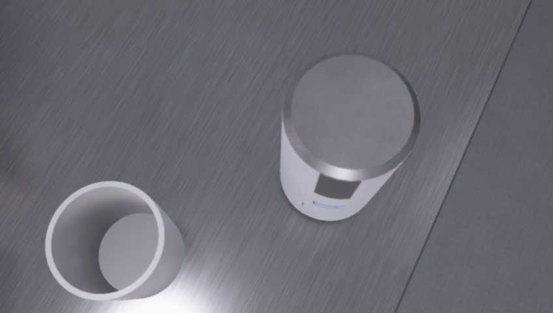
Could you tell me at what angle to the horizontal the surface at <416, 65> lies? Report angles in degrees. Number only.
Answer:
0
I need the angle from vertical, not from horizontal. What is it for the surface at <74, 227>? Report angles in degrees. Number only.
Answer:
1
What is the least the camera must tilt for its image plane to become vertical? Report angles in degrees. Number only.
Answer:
74
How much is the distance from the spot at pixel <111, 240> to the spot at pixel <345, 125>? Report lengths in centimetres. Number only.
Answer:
19
